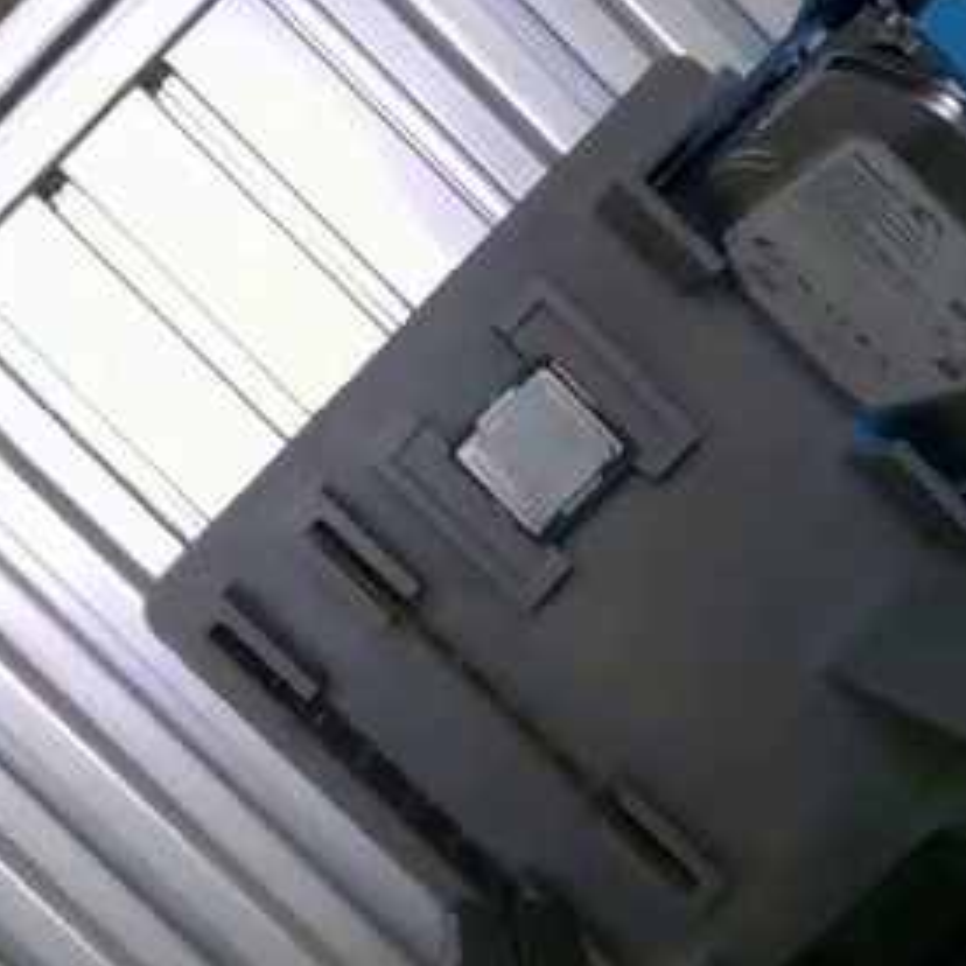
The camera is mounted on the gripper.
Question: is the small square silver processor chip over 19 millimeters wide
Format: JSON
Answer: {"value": true}

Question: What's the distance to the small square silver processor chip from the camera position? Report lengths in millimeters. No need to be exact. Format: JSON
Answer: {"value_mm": 352}

